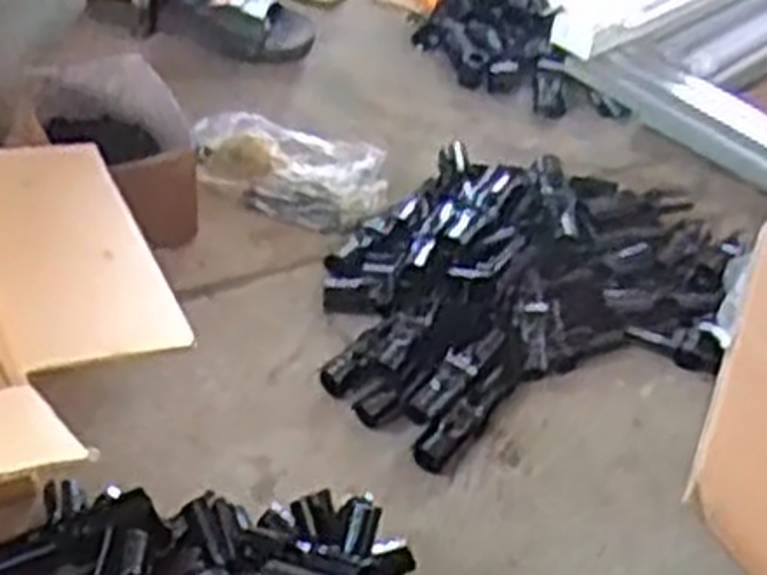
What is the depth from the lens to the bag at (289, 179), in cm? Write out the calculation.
Edges: (194, 147), (386, 200)
True size across the view ≈ 21.0 cm
Apparent size = √((386 - 194)² + (200 - 147)²) = 199 px
Focal length ≈ 1210 px
Distance from the camera = focal length · true size / apparent size = 1210 · 21.0 / 199 = 127.7 cm
